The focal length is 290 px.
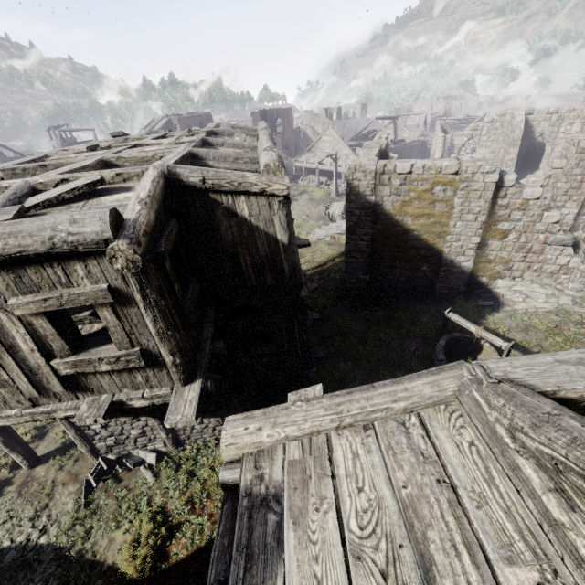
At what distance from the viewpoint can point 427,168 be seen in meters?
12.4

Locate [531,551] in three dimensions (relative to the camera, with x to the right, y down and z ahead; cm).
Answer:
(140, 152, 171)

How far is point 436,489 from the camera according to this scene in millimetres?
2111

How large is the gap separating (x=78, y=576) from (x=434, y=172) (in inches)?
674

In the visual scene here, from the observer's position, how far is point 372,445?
2.49 metres

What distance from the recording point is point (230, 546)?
2.37 metres

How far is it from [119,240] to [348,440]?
11.5ft

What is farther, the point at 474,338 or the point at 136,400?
the point at 474,338

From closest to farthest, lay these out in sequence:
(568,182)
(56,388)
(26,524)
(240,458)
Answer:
(240,458)
(56,388)
(26,524)
(568,182)

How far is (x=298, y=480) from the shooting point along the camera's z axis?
2.43 m

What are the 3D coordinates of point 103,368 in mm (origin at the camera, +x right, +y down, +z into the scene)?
(-3007, 1216, 4660)

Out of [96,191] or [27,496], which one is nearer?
[96,191]

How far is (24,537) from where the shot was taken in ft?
25.5

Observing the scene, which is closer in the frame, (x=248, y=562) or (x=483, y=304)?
(x=248, y=562)

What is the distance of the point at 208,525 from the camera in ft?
24.4

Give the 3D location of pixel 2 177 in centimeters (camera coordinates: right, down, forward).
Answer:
(-717, -283, 722)

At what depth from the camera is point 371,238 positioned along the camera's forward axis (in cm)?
1499

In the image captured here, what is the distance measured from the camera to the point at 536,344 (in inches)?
428

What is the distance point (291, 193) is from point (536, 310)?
98.2ft

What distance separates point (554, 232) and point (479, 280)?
3372 mm

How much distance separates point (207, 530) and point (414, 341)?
10.3 meters

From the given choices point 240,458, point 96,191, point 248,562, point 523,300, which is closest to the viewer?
point 248,562

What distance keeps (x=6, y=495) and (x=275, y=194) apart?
1211 cm
